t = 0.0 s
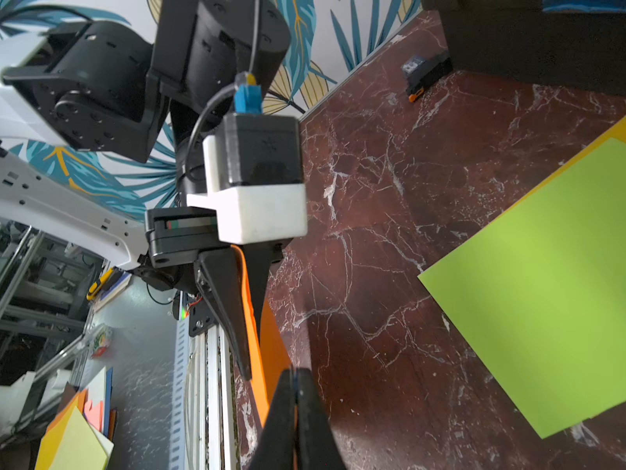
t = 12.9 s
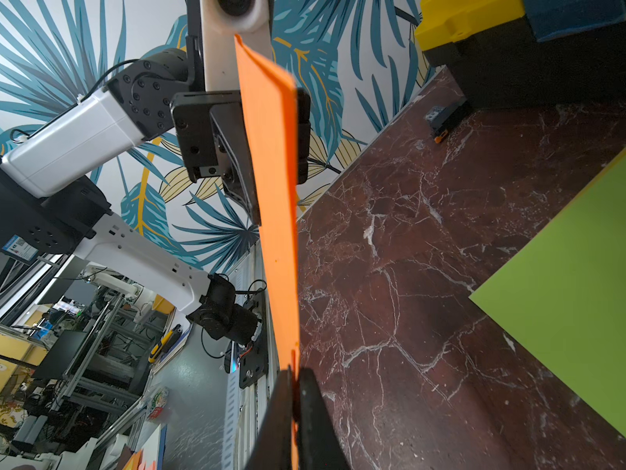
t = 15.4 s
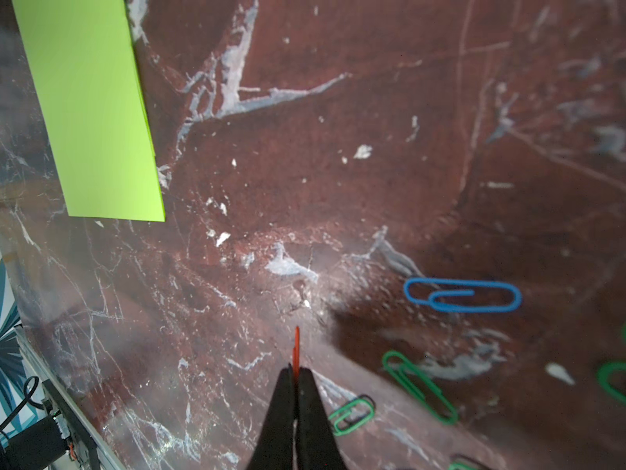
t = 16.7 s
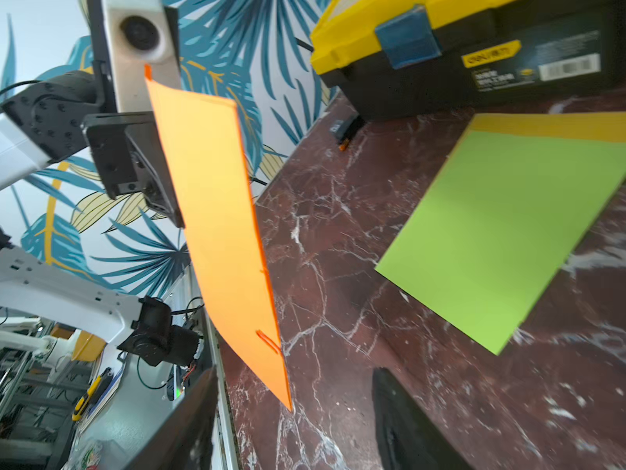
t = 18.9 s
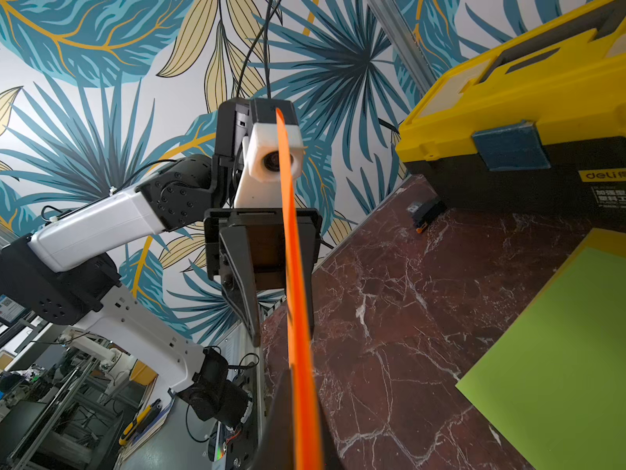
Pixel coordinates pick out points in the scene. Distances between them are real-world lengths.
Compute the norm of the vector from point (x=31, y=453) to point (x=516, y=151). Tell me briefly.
The distance is about 100.9 in.
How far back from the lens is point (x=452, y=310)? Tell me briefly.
15.2 in from the camera.
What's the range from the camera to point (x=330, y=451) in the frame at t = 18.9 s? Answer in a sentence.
The camera is 2.4 in from point (x=330, y=451) in the frame at t = 18.9 s.
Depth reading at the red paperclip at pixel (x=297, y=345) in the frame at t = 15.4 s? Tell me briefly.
Somewhere near 4.2 in.
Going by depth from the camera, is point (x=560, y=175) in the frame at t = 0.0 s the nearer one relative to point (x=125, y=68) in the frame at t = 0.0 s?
Nope.
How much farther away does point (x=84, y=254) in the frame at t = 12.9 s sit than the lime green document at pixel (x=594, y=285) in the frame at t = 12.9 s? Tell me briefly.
Around 4.5 in, I think.
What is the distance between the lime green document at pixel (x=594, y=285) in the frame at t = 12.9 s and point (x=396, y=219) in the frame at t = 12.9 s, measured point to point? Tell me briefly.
Roughly 9.2 in.
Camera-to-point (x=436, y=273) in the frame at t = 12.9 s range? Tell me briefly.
It's about 13.5 in away.
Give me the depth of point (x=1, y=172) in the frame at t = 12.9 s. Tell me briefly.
Approximately 10.6 in.
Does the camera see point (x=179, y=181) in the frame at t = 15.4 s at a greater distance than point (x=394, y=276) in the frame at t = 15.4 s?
Yep.
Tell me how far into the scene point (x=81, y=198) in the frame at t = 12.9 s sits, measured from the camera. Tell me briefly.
13.5 in.
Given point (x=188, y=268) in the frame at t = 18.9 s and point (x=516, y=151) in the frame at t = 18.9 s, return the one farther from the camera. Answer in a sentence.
The farther one is point (x=188, y=268) in the frame at t = 18.9 s.
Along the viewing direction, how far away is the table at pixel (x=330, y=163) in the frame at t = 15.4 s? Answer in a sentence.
The camera is 3.6 in from the table at pixel (x=330, y=163) in the frame at t = 15.4 s.
